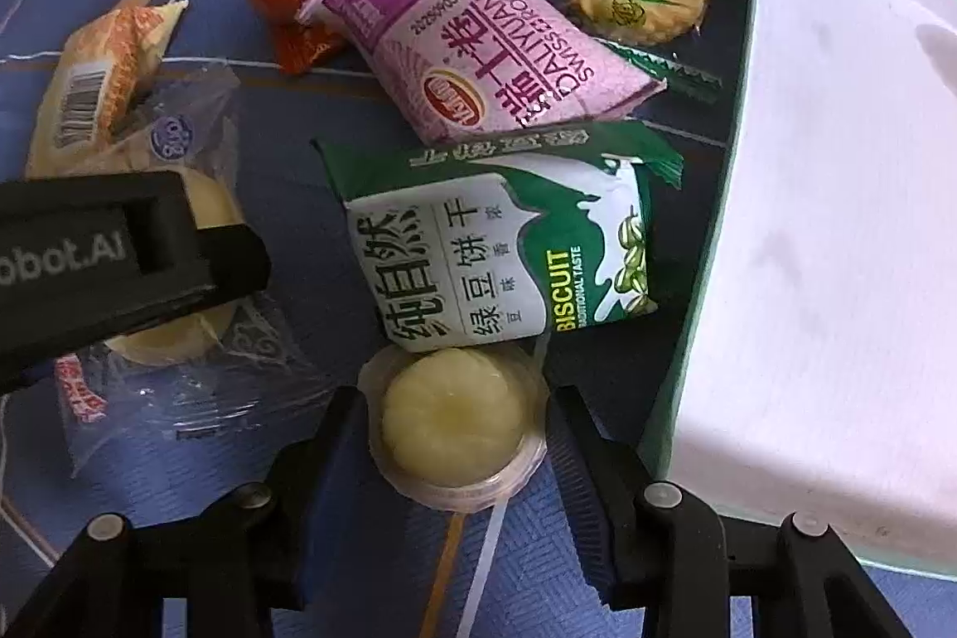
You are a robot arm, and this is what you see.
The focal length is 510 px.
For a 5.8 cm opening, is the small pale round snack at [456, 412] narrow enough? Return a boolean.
true

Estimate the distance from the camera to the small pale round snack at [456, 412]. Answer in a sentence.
Its depth is about 11.5 cm.

